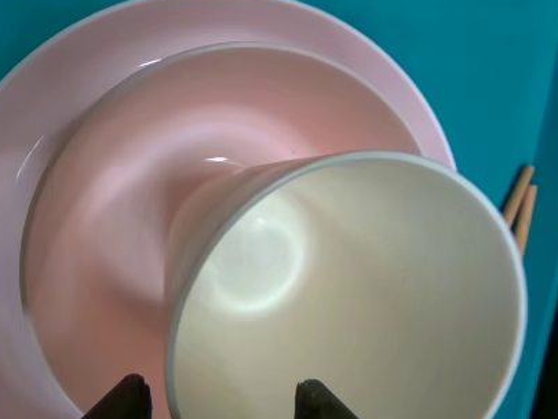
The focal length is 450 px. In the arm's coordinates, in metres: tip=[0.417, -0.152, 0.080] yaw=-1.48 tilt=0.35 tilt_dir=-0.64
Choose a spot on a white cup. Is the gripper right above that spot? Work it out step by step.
White cup: at (347, 284)
Spot straight below the gripper: (175, 293)
Offset right in the image: about 0.051 m
Offset up in the image: about 0.010 m
Image right, in the arm's axes = (cos(yaw), sin(yaw)) = (cos(-1.48), sin(-1.48)) = (0.091, -0.996)
Image up, in the arm's axes = (-sin(yaw), cos(yaw)) = (0.996, 0.091)
Move = offset right * image right + offset up * image up = 0.051 * (0.091, -0.996) + 0.010 * (0.996, 0.091) = (0.015, -0.050) m
New position = tip + move = (0.417, -0.152) + (0.015, -0.050) = (0.432, -0.202) m
Distance to move = sqrt(0.015^2 + (-0.050)^2) = 0.052 m
Lined up (within 0.02 m)? 0.052 >= 0.02, so no
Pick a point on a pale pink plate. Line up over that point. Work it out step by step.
Pale pink plate: at (163, 24)
Spot straight below the gripper: (175, 293)
Offset right in the image: about -0.005 m
Offset up in the image: about 0.089 m
Image right, in the arm's axes = (cos(yaw), sin(yaw)) = (cos(-1.48), sin(-1.48)) = (0.091, -0.996)
Image up, in the arm's axes = (-sin(yaw), cos(yaw)) = (0.996, 0.091)
Move = offset right * image right + offset up * image up = -0.005 * (0.091, -0.996) + 0.089 * (0.996, 0.091) = (0.088, 0.013) m
New position = tip + move = (0.417, -0.152) + (0.088, 0.013) = (0.505, -0.139) m
Distance to move = sqrt(0.088^2 + 0.013^2) = 0.089 m
Already lined up (within 0.02 m)? 0.089 >= 0.02, so no
